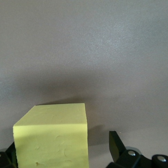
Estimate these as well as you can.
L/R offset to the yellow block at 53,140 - 0.9 centimeters to the left
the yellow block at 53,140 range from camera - 10.8 centimeters
